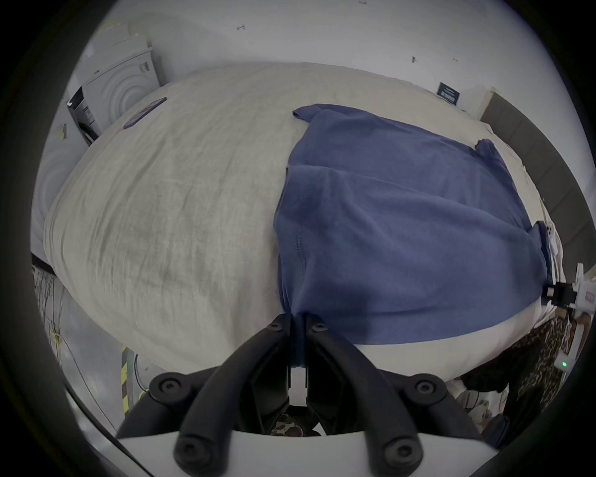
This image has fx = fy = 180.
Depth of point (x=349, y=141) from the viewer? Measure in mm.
Approx. 192 mm
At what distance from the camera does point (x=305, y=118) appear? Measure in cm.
Approx. 21.5 cm
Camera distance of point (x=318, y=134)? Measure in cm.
Approx. 19.0 cm
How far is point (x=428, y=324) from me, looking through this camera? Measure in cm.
Approx. 11.9 cm
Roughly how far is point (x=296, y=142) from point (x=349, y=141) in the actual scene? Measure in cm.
Approx. 6.7 cm
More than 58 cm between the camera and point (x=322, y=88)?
No
